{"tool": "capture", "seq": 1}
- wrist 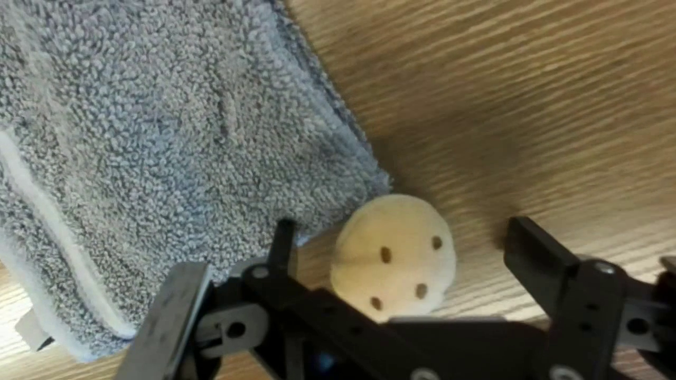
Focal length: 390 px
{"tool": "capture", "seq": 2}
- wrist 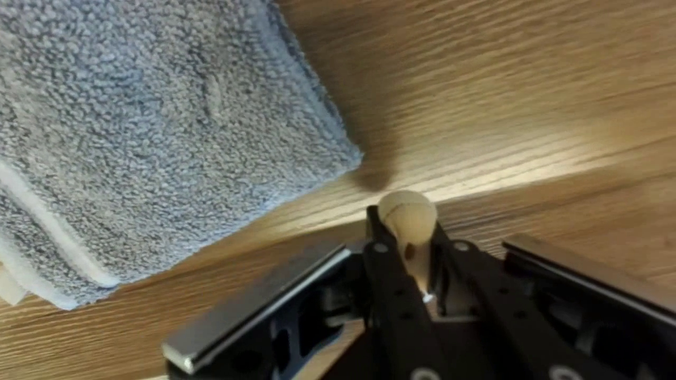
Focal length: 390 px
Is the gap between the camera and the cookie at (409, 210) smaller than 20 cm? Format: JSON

{"answer": true}

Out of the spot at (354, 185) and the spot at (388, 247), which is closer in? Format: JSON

{"answer": "spot at (388, 247)"}

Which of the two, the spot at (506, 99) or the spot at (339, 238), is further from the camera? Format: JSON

{"answer": "spot at (339, 238)"}

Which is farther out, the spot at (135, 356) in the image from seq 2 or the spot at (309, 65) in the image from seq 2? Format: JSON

{"answer": "spot at (135, 356) in the image from seq 2"}

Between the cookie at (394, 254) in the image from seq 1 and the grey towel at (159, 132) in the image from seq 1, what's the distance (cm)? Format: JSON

{"answer_cm": 10.6}

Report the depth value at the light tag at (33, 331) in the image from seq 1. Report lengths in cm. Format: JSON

{"answer_cm": 20.3}

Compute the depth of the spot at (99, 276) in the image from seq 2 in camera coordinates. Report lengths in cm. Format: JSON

{"answer_cm": 20.0}

